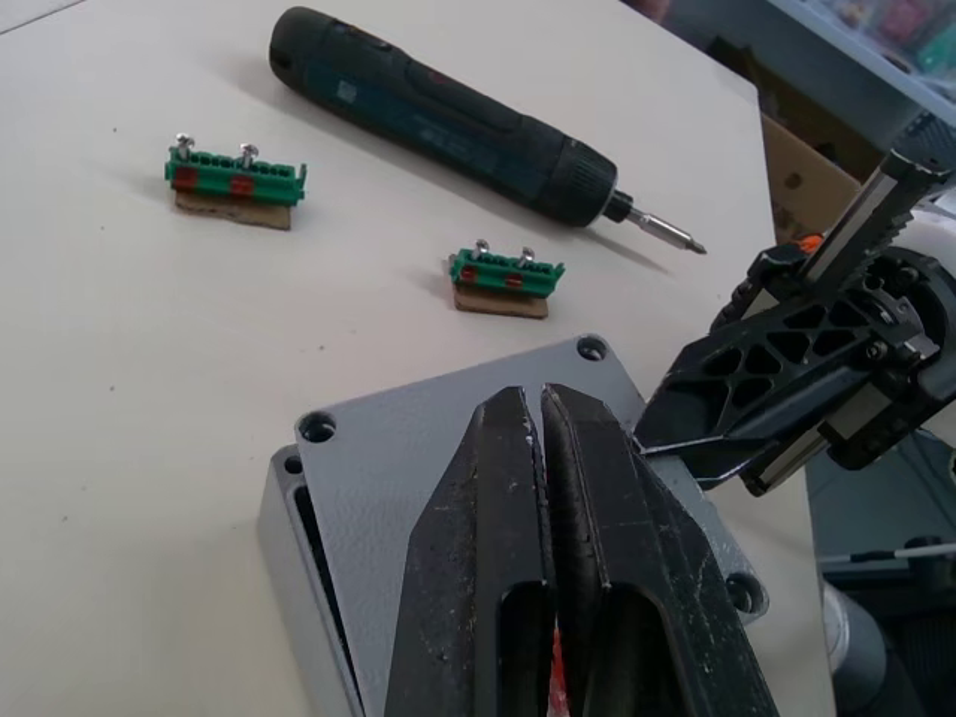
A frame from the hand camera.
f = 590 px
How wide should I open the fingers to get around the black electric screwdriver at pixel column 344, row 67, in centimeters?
3.5 centimeters

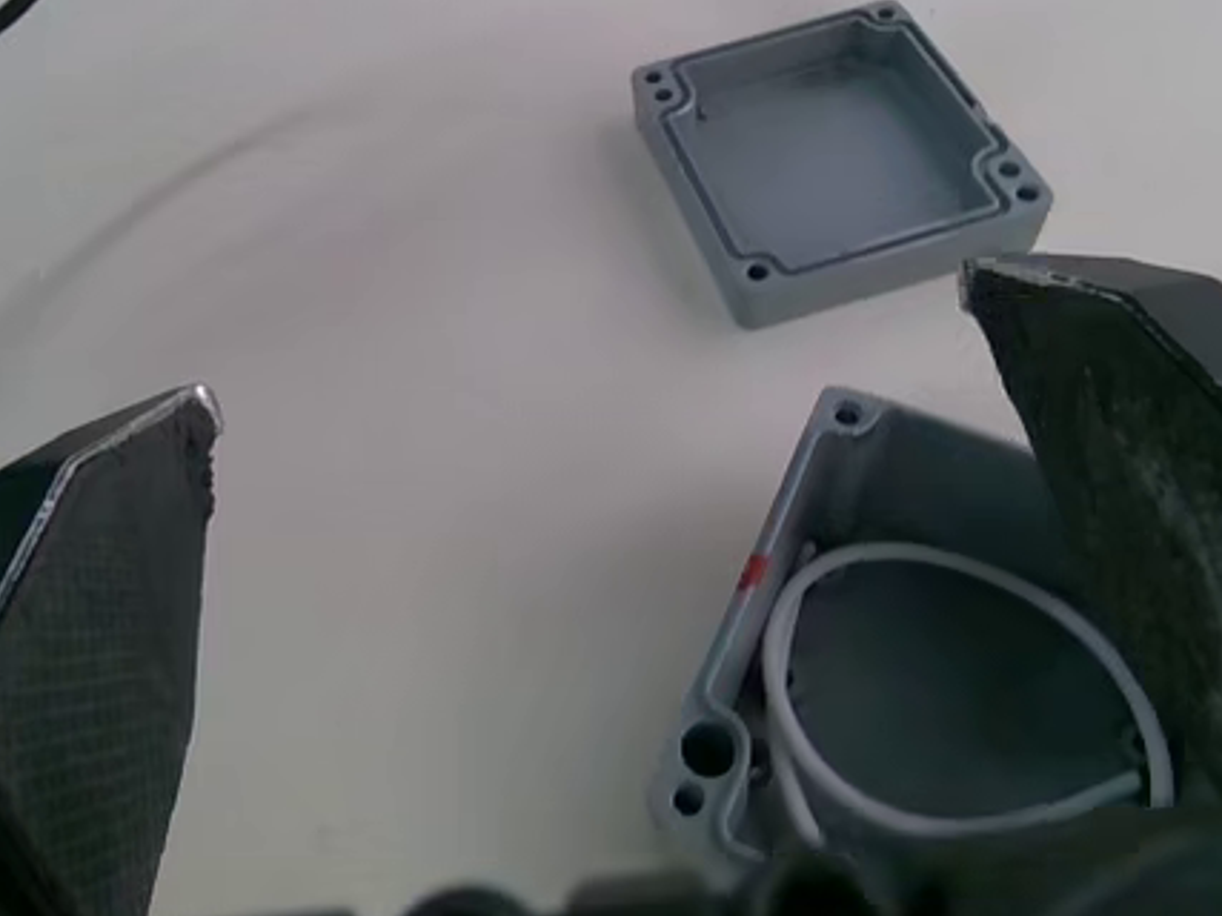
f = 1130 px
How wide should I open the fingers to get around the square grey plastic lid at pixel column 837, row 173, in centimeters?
7.2 centimeters

